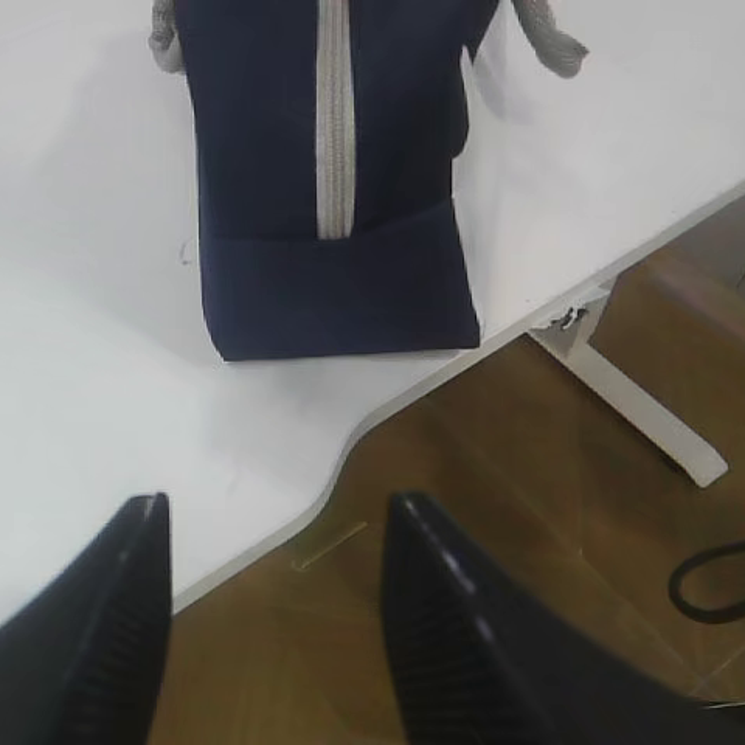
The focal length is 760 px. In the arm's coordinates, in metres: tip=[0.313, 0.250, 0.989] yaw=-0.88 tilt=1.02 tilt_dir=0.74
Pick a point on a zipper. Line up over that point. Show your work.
Zipper: pixel (336, 89)
Going straight down, the gripper lands: below the image
Error right in the image ~ 0.019 m
Error up in the image ~ 0.194 m
Image right, in the arm's axes = (cos(yaw), sin(yaw)) = (cos(-0.88), sin(-0.88)) = (0.637, -0.771)
Image up, in the arm's axes = (-sin(yaw), cos(yaw)) = (0.771, 0.637)
Move = error right * image right + error up * image up = 0.019 * (0.637, -0.771) + 0.194 * (0.771, 0.637) = (0.162, 0.109) m
New position = tip + move = (0.313, 0.250) + (0.162, 0.109) = (0.475, 0.359) m
Distance to move = sqrt(0.162**2 + 0.109**2) = 0.195 m
Lined up already (within 0.02 m)? 0.195 >= 0.02, so no
